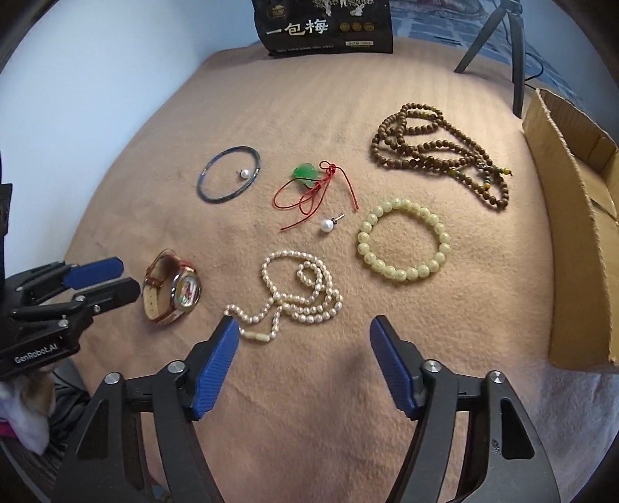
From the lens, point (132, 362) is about 0.17 m away.
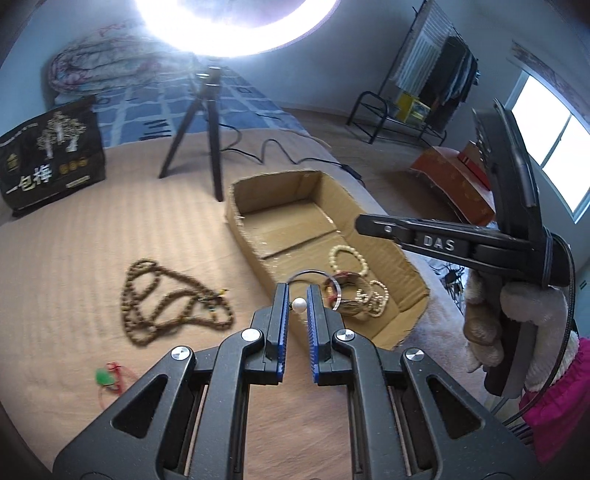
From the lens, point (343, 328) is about 0.09 m away.
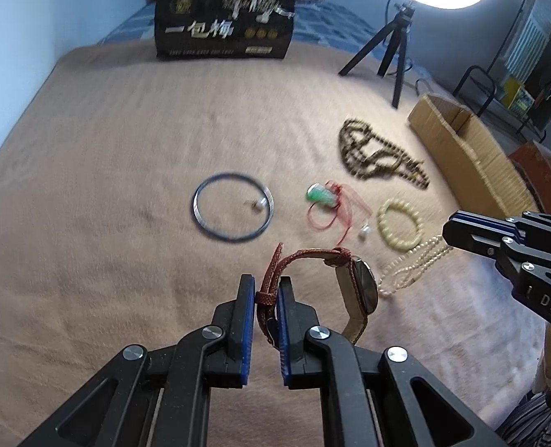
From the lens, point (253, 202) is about 0.23 m away.
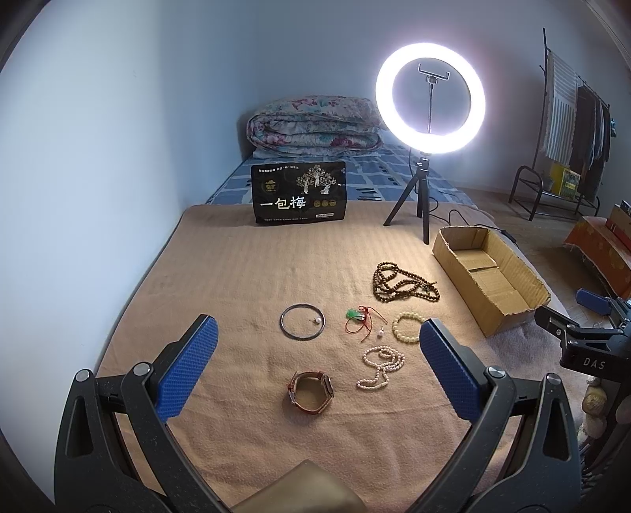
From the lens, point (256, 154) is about 1.18 m away.
